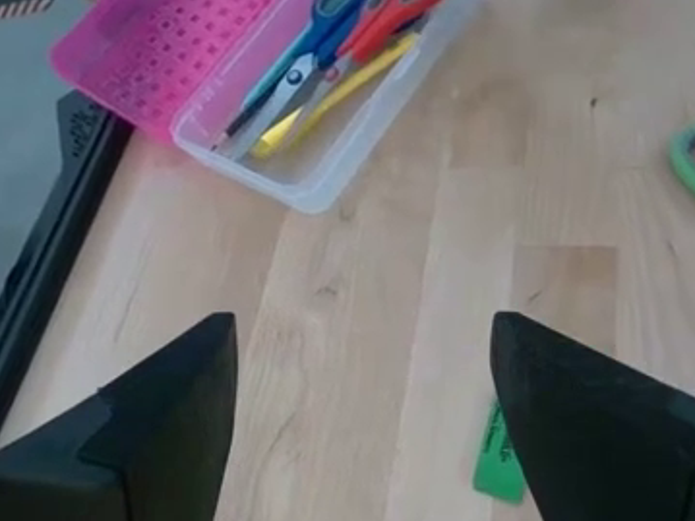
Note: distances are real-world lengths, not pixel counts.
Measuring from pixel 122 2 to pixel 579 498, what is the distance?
1.632ft

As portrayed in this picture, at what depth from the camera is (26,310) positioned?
0.40 metres

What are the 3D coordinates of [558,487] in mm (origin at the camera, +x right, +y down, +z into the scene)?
(28, 31, 88)

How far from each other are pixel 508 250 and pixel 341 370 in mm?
106

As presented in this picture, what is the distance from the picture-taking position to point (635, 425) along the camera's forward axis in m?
0.07

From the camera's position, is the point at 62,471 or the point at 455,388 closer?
the point at 62,471

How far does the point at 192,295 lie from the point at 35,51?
2340 mm

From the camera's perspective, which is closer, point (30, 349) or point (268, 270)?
point (268, 270)

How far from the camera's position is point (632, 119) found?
0.34 m

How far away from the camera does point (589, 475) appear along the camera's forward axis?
0.261 feet

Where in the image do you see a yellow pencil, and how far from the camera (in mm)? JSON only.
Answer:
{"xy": [335, 90], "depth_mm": 406}

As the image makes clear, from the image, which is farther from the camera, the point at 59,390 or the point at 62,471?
the point at 59,390

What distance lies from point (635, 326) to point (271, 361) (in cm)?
18.2

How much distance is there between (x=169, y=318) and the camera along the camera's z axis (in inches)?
15.05

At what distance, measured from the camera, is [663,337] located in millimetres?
286

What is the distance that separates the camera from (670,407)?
0.240ft

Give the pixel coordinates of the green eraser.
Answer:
(500, 450)

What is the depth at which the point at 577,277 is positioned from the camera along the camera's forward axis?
1.020 feet

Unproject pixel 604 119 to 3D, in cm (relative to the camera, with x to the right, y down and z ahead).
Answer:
(14.0, -7.8, 34.8)
